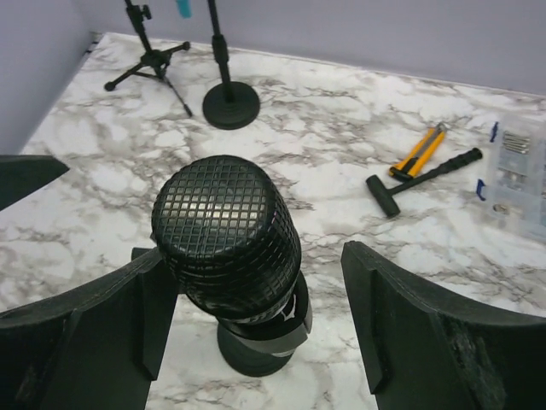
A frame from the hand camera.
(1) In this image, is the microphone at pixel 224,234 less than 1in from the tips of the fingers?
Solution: no
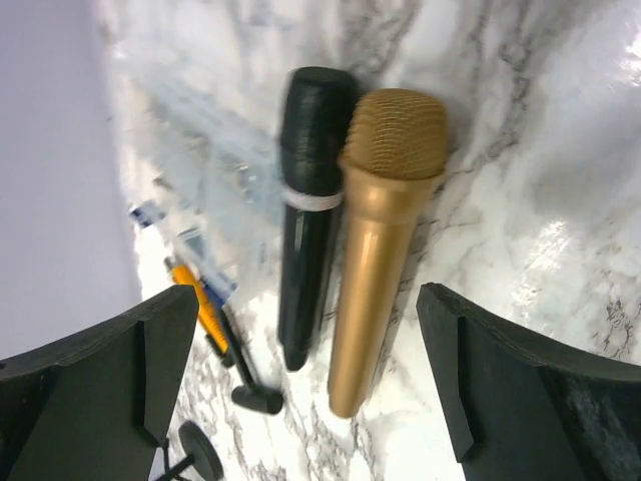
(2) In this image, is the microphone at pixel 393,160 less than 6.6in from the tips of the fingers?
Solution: yes
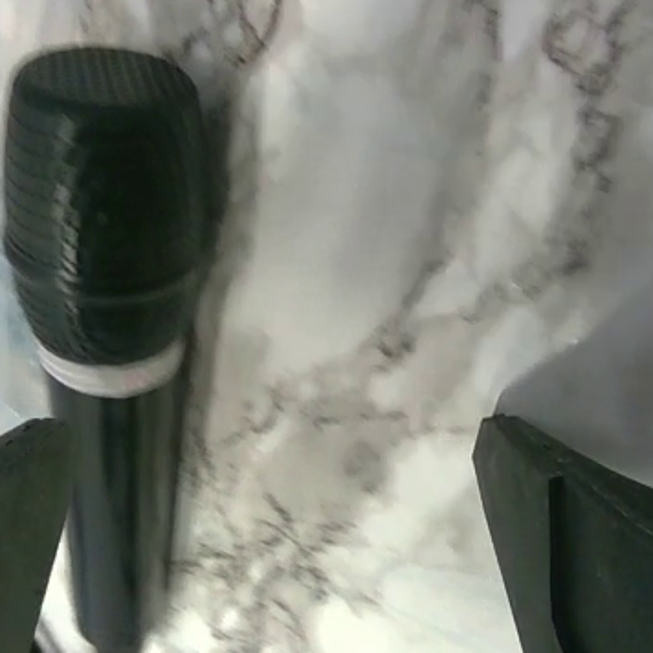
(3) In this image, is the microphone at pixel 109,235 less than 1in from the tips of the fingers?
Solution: no
